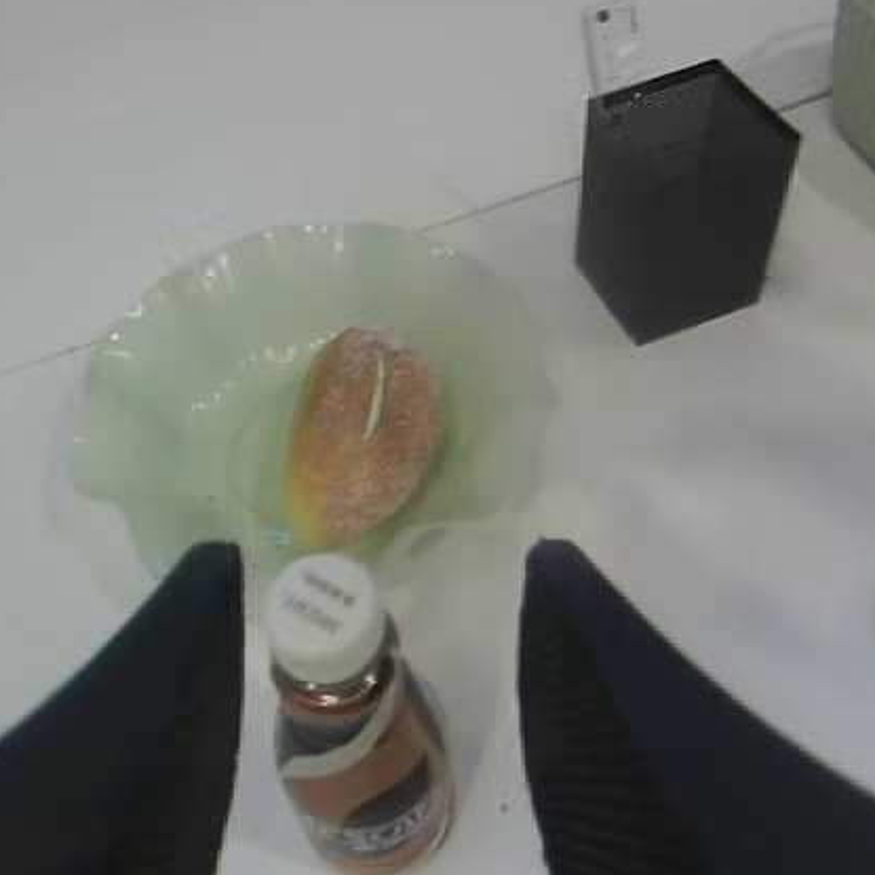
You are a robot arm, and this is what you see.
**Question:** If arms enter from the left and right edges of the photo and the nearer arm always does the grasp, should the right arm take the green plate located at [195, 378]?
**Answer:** no

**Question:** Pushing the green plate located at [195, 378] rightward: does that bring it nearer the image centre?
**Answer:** yes

